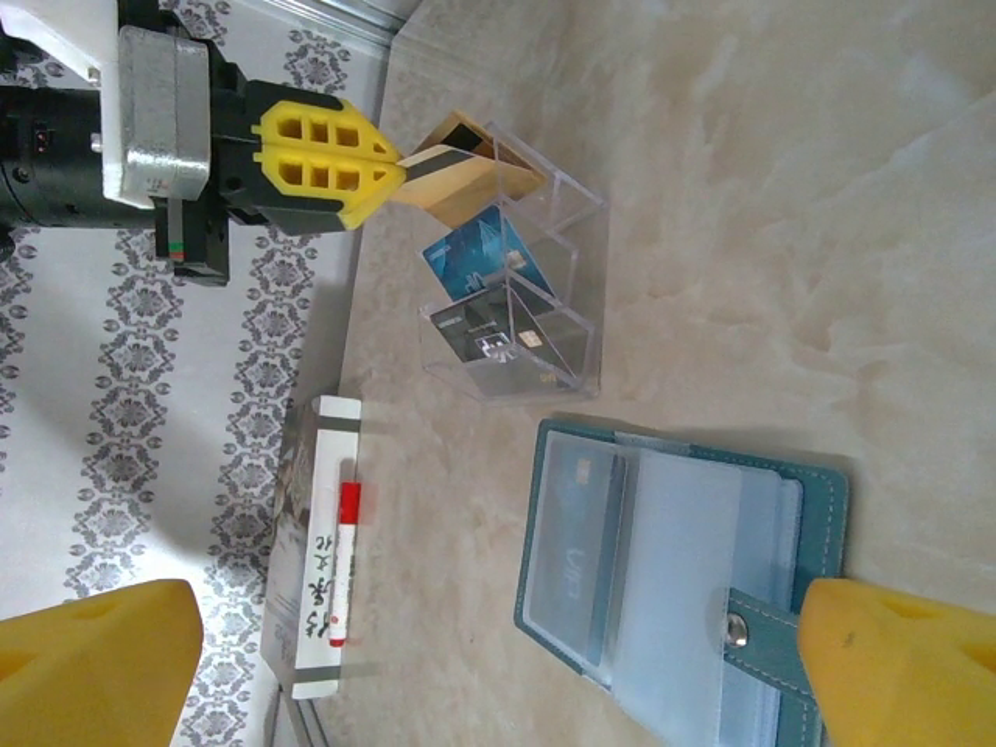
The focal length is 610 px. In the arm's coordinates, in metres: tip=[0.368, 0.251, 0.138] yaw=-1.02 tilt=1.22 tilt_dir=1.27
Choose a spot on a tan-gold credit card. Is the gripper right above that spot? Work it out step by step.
Tan-gold credit card: pixel (459, 164)
Where the gripper would land: (939, 600)
Offset right in the picture ~ -0.120 m
Offset up in the picture ~ 0.185 m
Picture right, in the arm's axes = (cos(yaw), sin(yaw)) = (cos(-1.02), sin(-1.02)) = (0.523, -0.852)
Picture up, in the arm's axes = (-sin(yaw), cos(yaw)) = (0.852, 0.523)
Move = offset right * picture right + offset up * picture up = -0.120 * (0.523, -0.852) + 0.185 * (0.852, 0.523) = (0.095, 0.199) m
Target = tip + move = (0.368, 0.251) + (0.095, 0.199) = (0.463, 0.450) m
Distance to move = sqrt(0.095**2 + 0.199**2) = 0.221 m
Lined up (within 0.02 m)? 0.221 >= 0.02, so no
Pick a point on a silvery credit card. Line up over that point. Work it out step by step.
Silvery credit card: pixel (576, 545)
Where the gripper would land: (939, 600)
Offset right in the picture ~ -0.135 m
Offset up in the picture ~ 0.022 m
Picture right, in the arm's axes = (cos(yaw), sin(yaw)) = (cos(-1.02), sin(-1.02)) = (0.523, -0.852)
Picture up, in the arm's axes = (-sin(yaw), cos(yaw)) = (0.852, 0.523)
Move = offset right * picture right + offset up * picture up = -0.135 * (0.523, -0.852) + 0.022 * (0.852, 0.523) = (-0.052, 0.127) m
Target = tip + move = (0.368, 0.251) + (-0.052, 0.127) = (0.316, 0.378) m
Distance to move = sqrt((-0.052)**2 + 0.127**2) = 0.137 m
Lined up already (within 0.02 m)? 0.137 >= 0.02, so no
